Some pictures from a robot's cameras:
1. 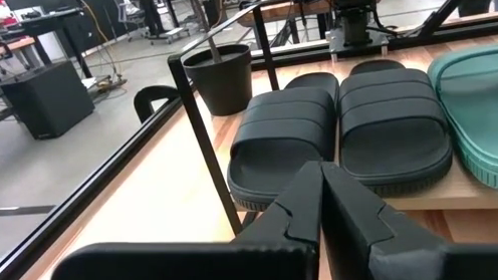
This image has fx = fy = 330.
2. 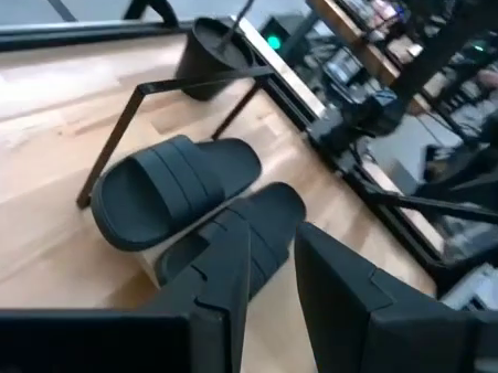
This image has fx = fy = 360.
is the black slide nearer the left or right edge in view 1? right
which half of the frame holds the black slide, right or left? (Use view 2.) left
